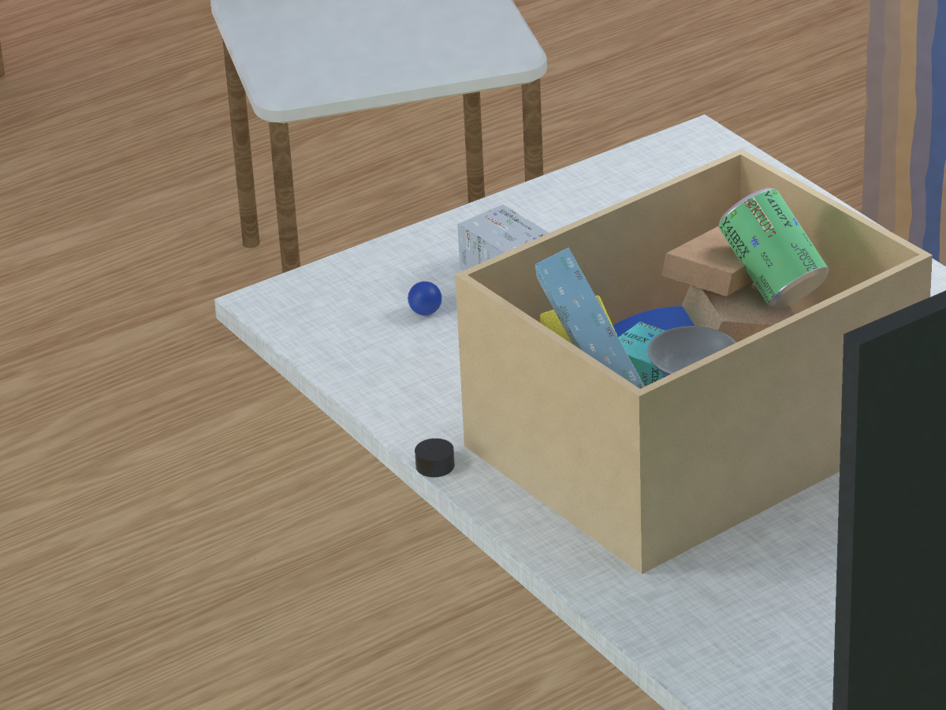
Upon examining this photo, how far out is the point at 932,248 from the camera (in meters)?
4.608

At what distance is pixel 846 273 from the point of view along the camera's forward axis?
3299mm

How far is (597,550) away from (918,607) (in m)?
0.558

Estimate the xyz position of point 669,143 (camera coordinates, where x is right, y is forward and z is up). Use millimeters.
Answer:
(249, 3847, 268)

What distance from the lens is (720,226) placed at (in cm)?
323.4

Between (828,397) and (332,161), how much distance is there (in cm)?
211.2

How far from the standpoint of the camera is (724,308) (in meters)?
3.203

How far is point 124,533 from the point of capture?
4304mm

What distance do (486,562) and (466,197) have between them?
3.264 ft

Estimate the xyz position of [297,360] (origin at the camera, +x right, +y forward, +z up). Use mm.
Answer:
(-200, 3467, -6)

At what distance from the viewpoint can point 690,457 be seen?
10.097 feet

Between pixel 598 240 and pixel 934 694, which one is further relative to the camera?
pixel 598 240

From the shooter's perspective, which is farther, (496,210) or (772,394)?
(496,210)

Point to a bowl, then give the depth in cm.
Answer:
[685,347], 318.6 cm

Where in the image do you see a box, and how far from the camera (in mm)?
[707, 264], 3193 mm

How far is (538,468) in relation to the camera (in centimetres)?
319.9

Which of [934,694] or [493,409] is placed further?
[493,409]

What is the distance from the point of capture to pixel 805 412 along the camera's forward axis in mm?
3163

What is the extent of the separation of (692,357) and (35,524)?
1.456 meters
